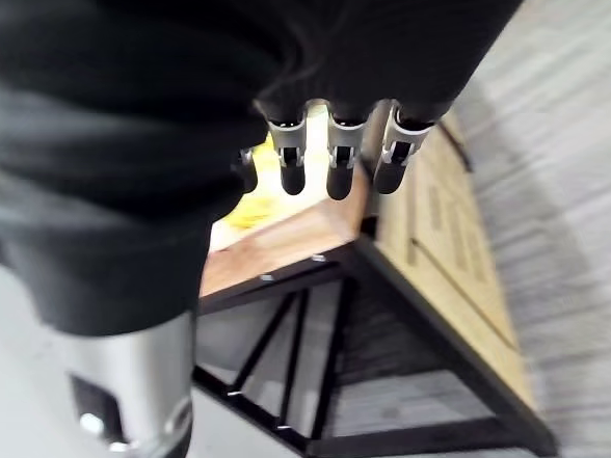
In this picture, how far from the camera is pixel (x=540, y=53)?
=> 118.4 centimeters
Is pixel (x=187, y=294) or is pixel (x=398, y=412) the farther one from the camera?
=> pixel (x=398, y=412)
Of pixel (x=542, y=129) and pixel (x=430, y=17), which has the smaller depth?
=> pixel (x=430, y=17)
